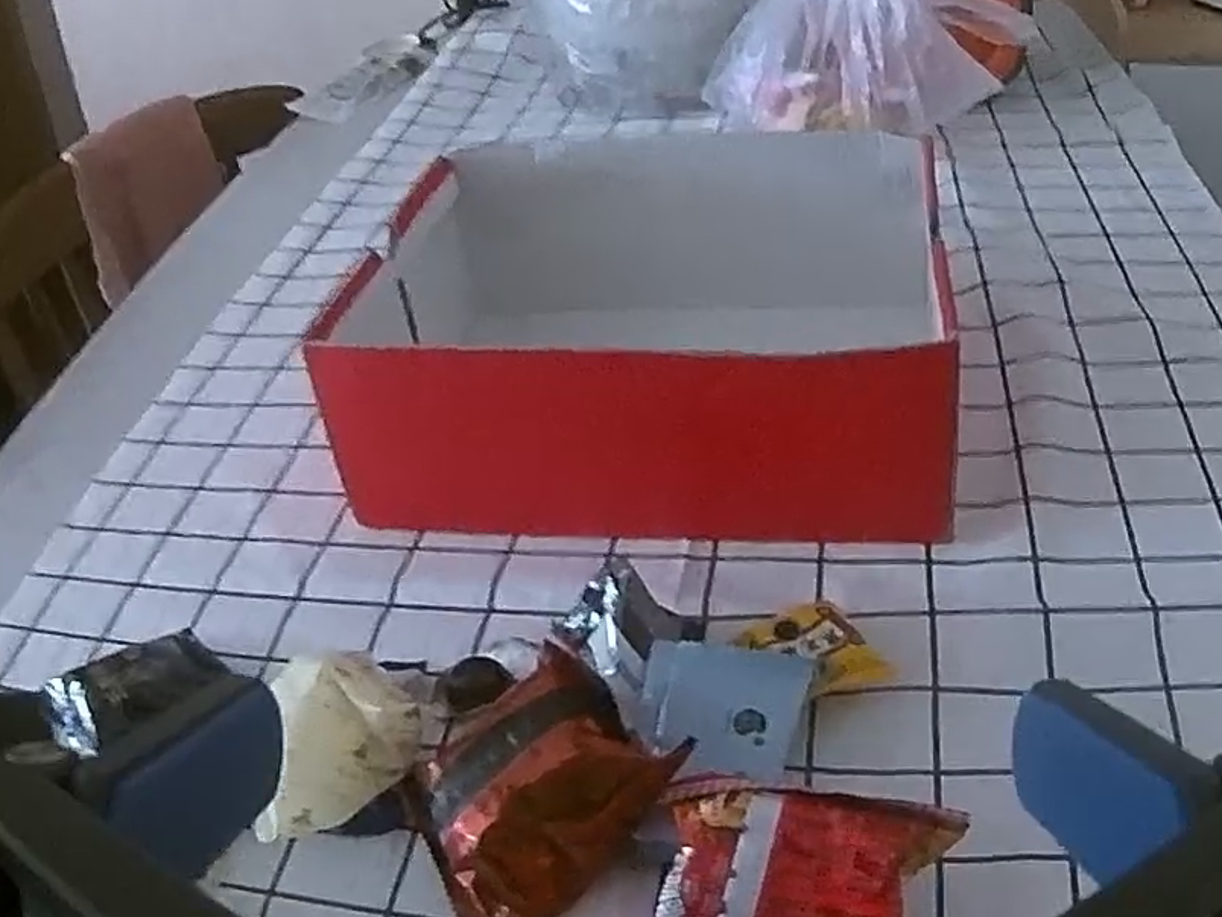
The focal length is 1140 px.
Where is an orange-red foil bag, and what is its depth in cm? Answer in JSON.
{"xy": [537, 793], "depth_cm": 34.1}
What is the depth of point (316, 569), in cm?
50.8
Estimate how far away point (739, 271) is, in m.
0.639
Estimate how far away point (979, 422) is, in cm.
54.3
